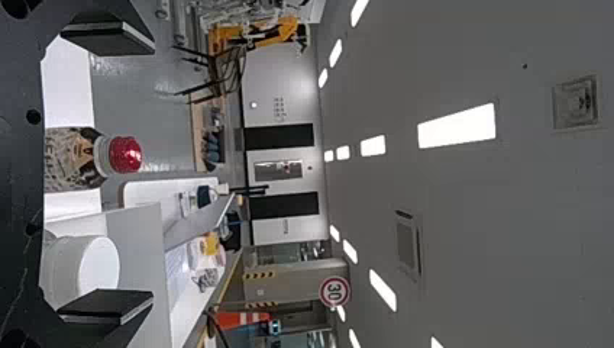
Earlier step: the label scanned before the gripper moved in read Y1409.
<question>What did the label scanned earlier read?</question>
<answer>Y1409</answer>
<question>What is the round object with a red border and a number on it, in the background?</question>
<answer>It is a speed limit sign showing 30.</answer>
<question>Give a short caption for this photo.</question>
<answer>Sideways gripper view of a workshop</answer>
<question>Depth reading at the point at column 561, row 73? In metres, please.</question>
<answer>1.68m</answer>
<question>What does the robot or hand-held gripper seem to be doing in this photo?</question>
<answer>Handling containers on a tabletop</answer>
<question>In the actual world, the point at column 549, row 48 is how far from the red-capped bottle located at column 70, row 158? In metres, please.</question>
<answer>2.24m</answer>
